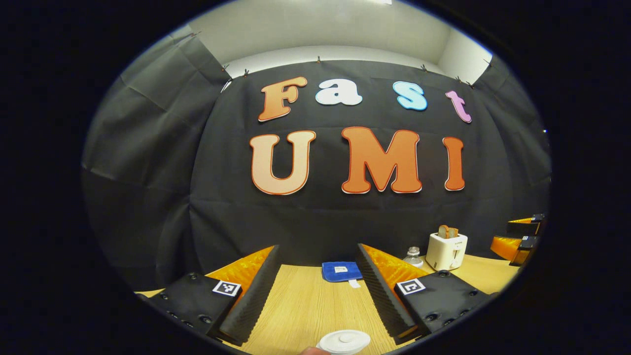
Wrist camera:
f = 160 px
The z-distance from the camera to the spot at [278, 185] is 25.9 in.
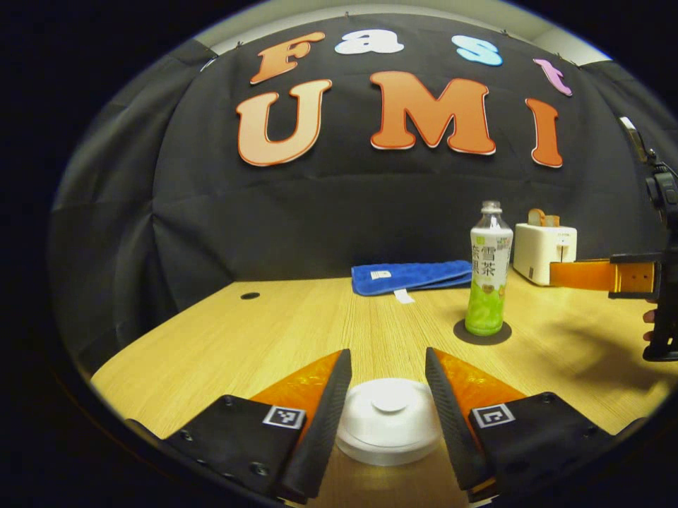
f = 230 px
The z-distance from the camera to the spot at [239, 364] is 10.5 in.
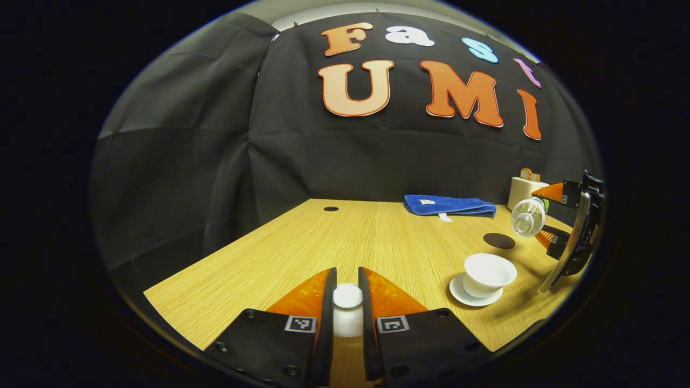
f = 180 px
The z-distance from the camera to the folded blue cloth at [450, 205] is 21.6 in.
